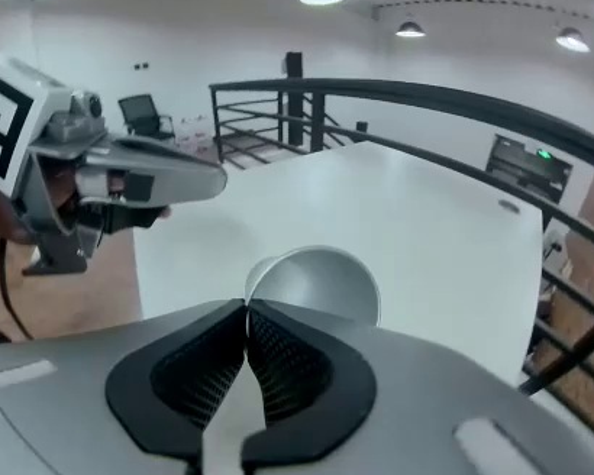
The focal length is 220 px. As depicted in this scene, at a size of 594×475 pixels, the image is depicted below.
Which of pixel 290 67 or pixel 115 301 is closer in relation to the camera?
pixel 115 301

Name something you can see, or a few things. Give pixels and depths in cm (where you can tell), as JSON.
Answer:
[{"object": "white tabletop", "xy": [417, 212], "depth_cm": 41.5}, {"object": "white cup", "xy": [319, 283]}]

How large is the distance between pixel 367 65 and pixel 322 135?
5182mm

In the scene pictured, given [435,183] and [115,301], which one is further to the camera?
[115,301]

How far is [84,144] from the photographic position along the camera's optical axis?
0.284ft

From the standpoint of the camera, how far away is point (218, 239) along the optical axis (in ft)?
1.043

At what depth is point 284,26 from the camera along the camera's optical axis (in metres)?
2.849

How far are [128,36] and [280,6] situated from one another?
2.722 m

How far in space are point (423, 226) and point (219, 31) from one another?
393.0 cm

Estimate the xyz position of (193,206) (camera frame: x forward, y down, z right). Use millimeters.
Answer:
(378, -55, -194)

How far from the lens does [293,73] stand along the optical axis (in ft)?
7.229

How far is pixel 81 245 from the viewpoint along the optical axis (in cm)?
11.6

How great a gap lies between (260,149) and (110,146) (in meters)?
2.832

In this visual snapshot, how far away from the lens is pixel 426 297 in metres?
0.267

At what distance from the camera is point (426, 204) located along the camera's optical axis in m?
0.438

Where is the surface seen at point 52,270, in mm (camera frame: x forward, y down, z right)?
(108, 38, -185)

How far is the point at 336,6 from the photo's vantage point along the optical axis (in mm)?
3159

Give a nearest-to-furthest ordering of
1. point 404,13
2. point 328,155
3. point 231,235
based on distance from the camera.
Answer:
point 231,235, point 328,155, point 404,13
